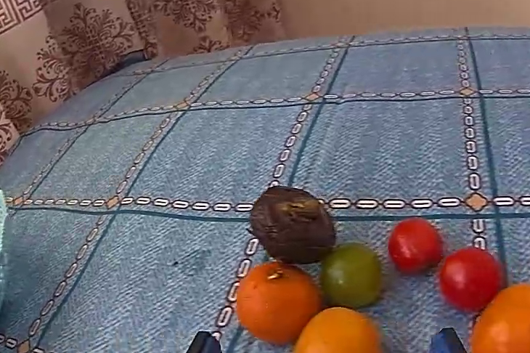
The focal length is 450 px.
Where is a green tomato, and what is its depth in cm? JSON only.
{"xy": [351, 275], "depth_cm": 20.2}
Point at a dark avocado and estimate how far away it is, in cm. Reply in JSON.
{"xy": [292, 224], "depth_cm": 19.6}
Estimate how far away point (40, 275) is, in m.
0.27
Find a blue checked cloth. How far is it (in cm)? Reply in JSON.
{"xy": [475, 123], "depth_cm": 29.3}
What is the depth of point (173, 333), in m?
0.22
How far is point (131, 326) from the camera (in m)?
0.23
